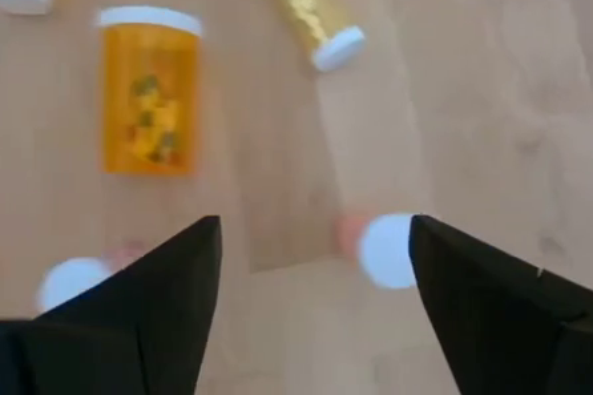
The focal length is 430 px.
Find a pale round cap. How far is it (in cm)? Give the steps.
Position in the image: (384, 241)
Edges: (383, 215), (388, 287)
Apparent size = sqrt((388 - 383)^2 + (287 - 215)^2) = 72 px
Physical size: about 2.5 cm
Distance = focal length * physical size / apparent size = 430 * 2.5 / 72 = 14.9 cm
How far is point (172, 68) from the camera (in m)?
0.183
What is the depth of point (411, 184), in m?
0.212
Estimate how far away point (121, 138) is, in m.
0.185
